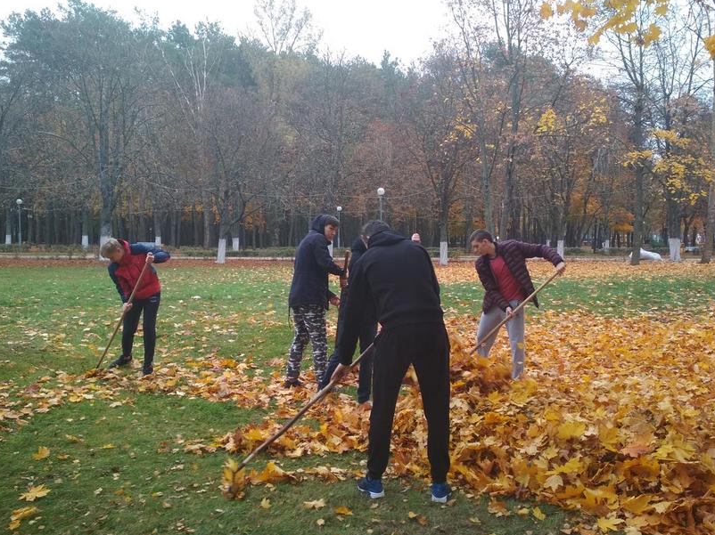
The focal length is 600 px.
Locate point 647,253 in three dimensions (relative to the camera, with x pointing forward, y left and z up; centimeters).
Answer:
(4027, -1950, 96)

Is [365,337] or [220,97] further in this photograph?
[220,97]

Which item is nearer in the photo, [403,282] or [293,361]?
[403,282]

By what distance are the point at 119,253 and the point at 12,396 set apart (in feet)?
6.24

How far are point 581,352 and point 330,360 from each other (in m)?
4.21

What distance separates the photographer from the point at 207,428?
5.41m

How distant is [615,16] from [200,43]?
44858 mm

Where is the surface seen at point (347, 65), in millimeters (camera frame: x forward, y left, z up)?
(38460, 661, 13010)

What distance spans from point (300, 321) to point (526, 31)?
1994cm

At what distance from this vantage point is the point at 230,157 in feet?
114

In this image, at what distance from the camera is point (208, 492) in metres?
4.02

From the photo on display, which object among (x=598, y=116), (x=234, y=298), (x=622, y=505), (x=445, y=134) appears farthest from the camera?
(x=445, y=134)

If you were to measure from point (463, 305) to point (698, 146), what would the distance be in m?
21.2

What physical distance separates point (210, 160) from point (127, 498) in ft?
112

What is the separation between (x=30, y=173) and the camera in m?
33.4

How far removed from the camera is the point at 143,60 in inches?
1277

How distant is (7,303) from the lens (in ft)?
42.4

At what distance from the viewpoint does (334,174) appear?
36.4m

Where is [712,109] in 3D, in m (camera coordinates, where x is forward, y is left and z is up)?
(25.90, -15.32, 6.81)

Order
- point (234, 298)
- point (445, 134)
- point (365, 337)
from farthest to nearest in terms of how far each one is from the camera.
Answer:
point (445, 134)
point (234, 298)
point (365, 337)

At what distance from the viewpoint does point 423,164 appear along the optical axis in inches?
1409

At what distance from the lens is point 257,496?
3935 mm
